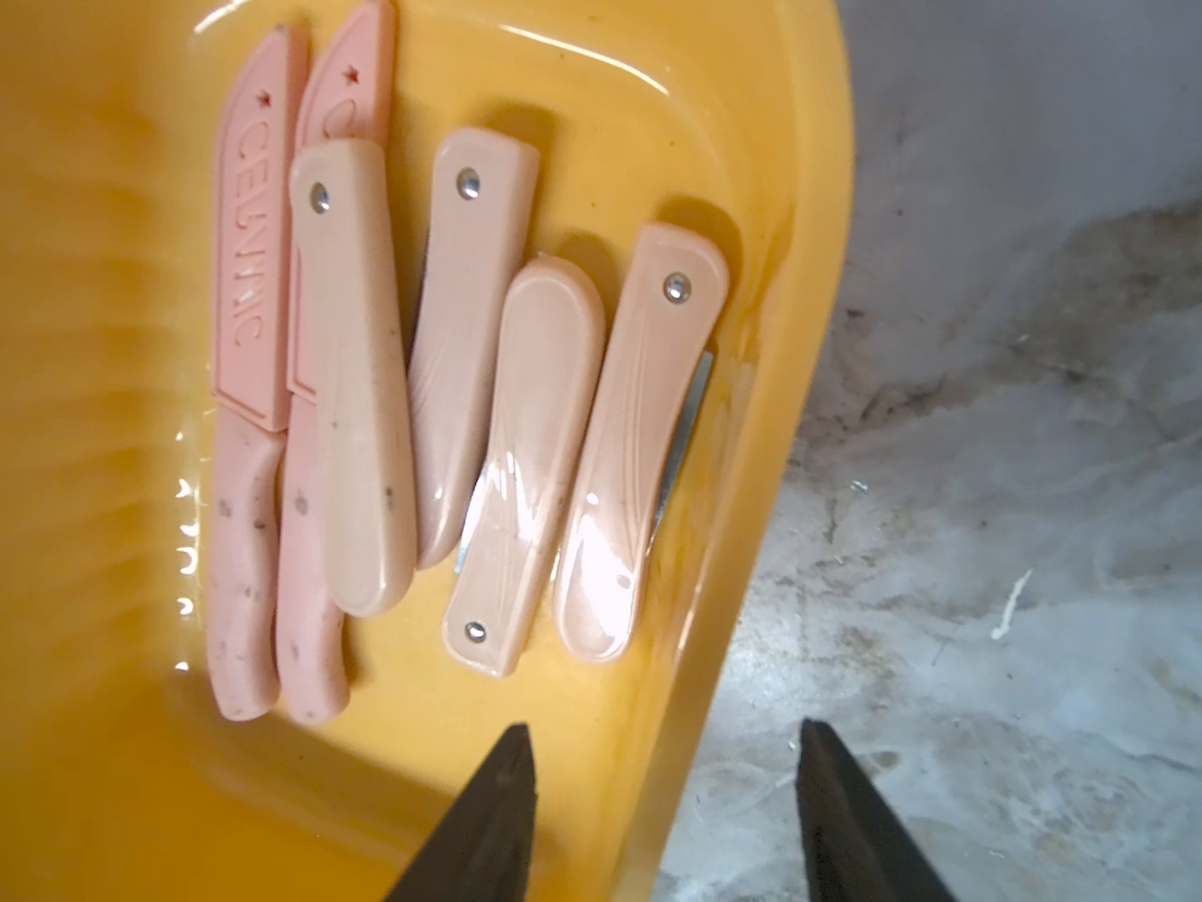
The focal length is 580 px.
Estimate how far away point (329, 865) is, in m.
0.16
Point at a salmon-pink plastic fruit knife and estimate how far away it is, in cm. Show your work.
Pixel: (257, 125)
Opposite edges: (233, 719), (264, 39)
Apparent size = √((264 − 233)² + (719 − 39)²) = 681 px
Real size ≈ 16.4 cm
Distance = focal length × real size / apparent size = 580 × 16.4 / 681 = 14.0 cm
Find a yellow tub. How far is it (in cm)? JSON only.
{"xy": [69, 805], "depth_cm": 14.5}
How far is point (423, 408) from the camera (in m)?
0.13
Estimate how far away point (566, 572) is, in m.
0.14
